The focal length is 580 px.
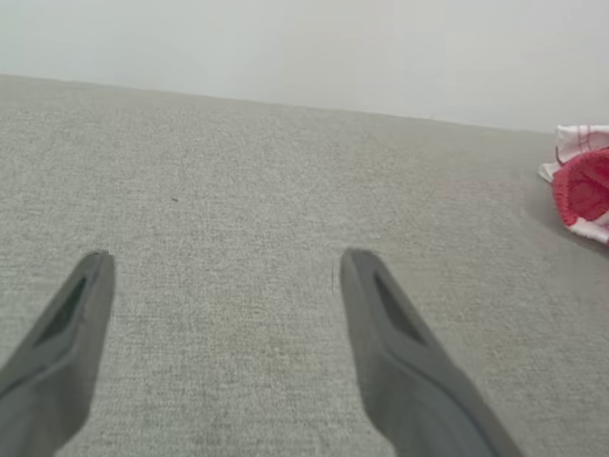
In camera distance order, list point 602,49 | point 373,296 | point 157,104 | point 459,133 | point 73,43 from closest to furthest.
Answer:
point 373,296
point 157,104
point 459,133
point 73,43
point 602,49

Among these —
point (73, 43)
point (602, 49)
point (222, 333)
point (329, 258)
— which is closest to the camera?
point (222, 333)

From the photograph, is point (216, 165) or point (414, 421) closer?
point (414, 421)

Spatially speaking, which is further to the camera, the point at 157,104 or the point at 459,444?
the point at 157,104

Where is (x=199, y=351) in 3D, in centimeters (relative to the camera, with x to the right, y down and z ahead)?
(-3.5, 4.1, 18.8)

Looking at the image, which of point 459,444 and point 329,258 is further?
point 329,258

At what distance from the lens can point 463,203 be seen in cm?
31.0

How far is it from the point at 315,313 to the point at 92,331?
0.134m

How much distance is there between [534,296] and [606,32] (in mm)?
465

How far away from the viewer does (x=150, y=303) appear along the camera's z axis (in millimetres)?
200

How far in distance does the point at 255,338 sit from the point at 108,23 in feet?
1.334

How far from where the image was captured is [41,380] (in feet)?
0.238

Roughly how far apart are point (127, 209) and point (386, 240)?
4.54 inches

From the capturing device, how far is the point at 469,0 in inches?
21.99

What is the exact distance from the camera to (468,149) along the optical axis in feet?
1.263

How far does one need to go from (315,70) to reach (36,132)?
13.15 inches

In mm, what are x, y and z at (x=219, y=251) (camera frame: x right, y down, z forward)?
(-35, 9, 231)

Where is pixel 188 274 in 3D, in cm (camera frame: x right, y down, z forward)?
(-4.5, 1.8, 21.6)

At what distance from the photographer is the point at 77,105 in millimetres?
328

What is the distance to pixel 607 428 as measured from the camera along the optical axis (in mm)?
207

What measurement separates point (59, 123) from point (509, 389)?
0.253 meters

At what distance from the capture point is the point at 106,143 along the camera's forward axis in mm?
290

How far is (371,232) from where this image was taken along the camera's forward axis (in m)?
0.266
